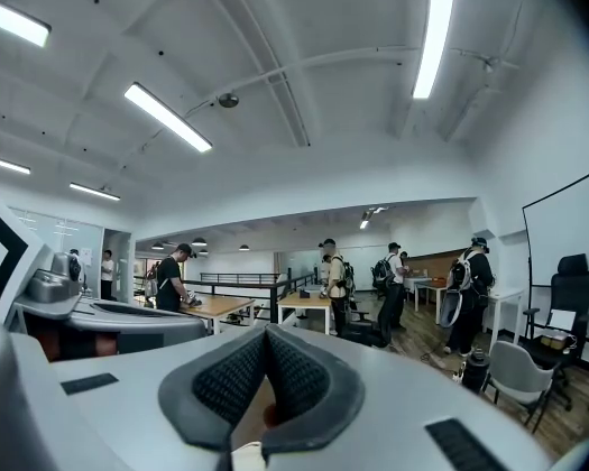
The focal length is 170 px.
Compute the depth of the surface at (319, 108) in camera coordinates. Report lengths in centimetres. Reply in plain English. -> The camera sees the surface at (319, 108) at a depth of 213.4 cm.
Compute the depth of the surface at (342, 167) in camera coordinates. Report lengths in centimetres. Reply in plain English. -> The camera sees the surface at (342, 167) at a depth of 264.4 cm.
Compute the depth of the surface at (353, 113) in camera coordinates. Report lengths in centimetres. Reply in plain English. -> The camera sees the surface at (353, 113) at a depth of 222.9 cm.
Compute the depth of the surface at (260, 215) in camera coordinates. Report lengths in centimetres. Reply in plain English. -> The camera sees the surface at (260, 215) at a depth of 284.2 cm.
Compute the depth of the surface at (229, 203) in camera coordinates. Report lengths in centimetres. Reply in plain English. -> The camera sees the surface at (229, 203) at a depth of 305.4 cm.
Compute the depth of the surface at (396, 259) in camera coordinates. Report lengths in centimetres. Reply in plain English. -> The camera sees the surface at (396, 259) at a depth of 287.6 cm.
